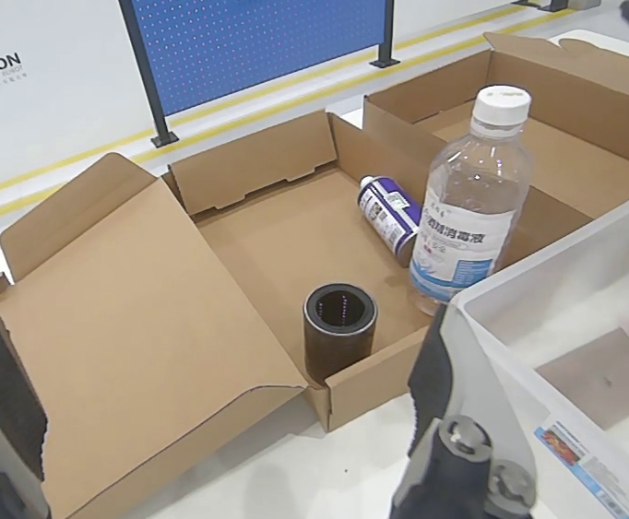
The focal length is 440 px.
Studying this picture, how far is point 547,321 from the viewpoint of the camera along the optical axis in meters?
0.401

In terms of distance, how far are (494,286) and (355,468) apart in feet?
0.499

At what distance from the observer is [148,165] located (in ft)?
7.217

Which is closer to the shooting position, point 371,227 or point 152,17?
point 371,227

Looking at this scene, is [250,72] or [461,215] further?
[250,72]

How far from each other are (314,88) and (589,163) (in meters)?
2.336

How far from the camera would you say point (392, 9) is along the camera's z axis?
2.788 metres

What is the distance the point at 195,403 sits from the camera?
11.40 inches

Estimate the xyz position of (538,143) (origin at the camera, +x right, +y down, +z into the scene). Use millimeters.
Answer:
(265, -139, 602)

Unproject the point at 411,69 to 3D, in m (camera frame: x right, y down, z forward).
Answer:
(0.548, -1.094, 2.769)

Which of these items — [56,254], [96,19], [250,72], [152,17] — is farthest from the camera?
[250,72]

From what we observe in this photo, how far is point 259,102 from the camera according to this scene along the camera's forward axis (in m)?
2.624

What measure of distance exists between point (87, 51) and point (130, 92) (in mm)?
295

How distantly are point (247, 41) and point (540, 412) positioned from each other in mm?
2550

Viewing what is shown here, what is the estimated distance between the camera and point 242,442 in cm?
32.2

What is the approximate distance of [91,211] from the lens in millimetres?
451

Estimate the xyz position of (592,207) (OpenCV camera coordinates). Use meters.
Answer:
(0.278, -0.052, 0.512)

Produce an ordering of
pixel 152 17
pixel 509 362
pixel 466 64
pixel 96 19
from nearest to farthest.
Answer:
pixel 509 362
pixel 466 64
pixel 96 19
pixel 152 17

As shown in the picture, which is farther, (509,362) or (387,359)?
(387,359)

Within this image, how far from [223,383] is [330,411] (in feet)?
0.246

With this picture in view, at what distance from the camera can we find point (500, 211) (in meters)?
0.324

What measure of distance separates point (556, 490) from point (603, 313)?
0.581ft

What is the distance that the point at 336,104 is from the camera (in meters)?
2.518
